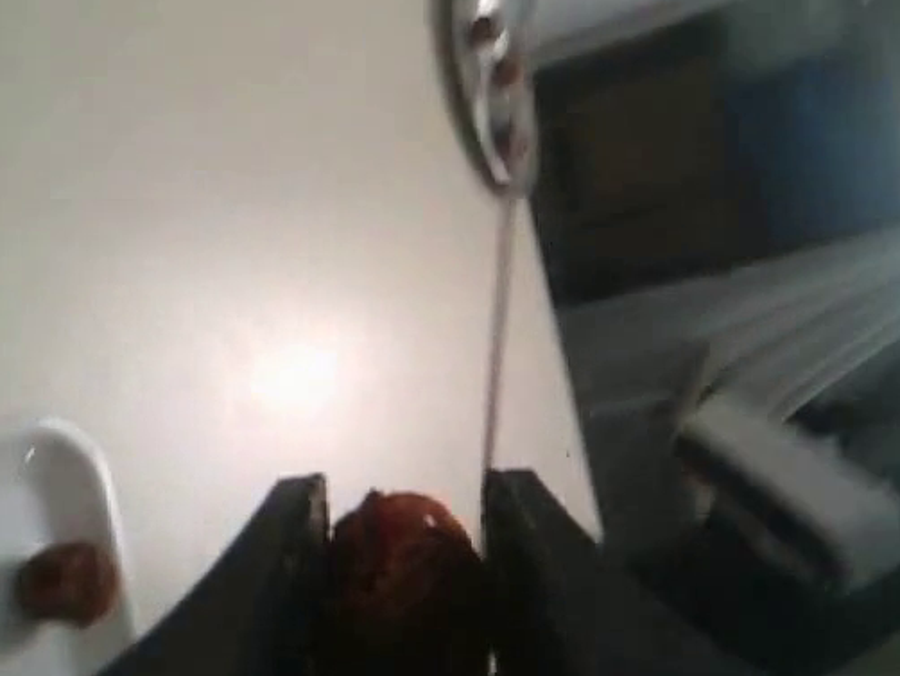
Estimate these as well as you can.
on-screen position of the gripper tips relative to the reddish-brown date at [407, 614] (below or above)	above
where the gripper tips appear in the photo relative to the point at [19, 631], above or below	above
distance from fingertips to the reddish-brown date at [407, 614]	1.6 centimetres
